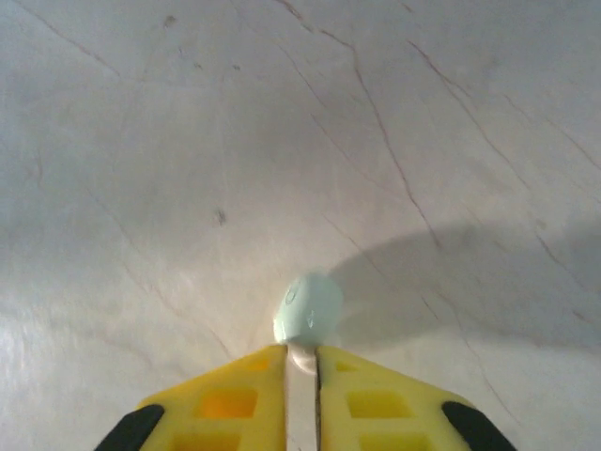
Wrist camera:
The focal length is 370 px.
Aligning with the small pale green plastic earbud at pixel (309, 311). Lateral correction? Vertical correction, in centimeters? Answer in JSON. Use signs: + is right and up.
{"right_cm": 0.2, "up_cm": 0.7}
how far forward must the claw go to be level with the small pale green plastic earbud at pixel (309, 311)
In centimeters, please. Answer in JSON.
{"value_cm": 1.3}
